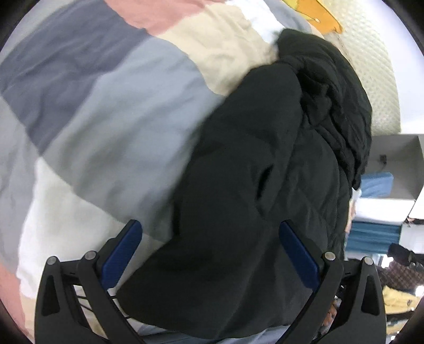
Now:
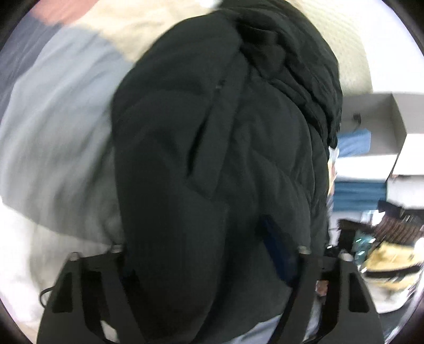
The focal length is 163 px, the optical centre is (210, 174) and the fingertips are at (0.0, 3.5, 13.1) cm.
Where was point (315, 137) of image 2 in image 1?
[343, 179]
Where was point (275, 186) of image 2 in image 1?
[307, 218]
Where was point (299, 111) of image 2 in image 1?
[334, 156]
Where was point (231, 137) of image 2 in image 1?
[286, 175]
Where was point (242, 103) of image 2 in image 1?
[295, 147]
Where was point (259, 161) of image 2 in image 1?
[300, 197]
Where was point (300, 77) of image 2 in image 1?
[340, 125]
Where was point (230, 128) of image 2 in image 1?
[286, 167]
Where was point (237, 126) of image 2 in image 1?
[291, 167]
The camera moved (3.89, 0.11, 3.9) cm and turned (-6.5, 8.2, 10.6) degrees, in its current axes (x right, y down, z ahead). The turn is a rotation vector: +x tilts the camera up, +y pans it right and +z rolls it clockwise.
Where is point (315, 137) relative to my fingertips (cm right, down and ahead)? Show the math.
In image 1: (343, 179)
Lens distortion: too large to triangulate
Depth by eye ≈ 25.8 cm
Right of the camera ≈ 20.0 cm
Down from the camera ≈ -7.0 cm
From the fingertips = (right, down, depth) − fingertips = (20.0, -7.0, 25.8) − (0.0, 3.5, 13.1) = (20.0, -10.5, 12.7) cm
Is that point where the fingertips would close? no
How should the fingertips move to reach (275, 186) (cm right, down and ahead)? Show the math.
In image 1: (307, 218)
Lens distortion: too large to triangulate
Depth by eye ≈ 13.8 cm
Right of the camera ≈ 5.8 cm
Down from the camera ≈ 1.1 cm
From the fingertips = (right, down, depth) − fingertips = (5.8, 1.1, 13.8) − (0.0, 3.5, 13.1) = (5.8, -2.4, 0.7) cm
Is that point where the fingertips would close? no
